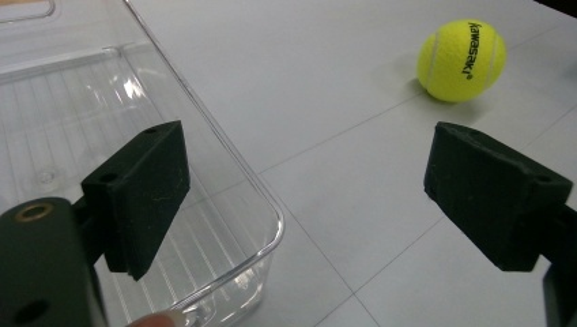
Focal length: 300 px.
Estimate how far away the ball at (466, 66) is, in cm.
24.7
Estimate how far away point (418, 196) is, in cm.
19.7
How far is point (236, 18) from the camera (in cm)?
31.9
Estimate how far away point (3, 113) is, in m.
0.196
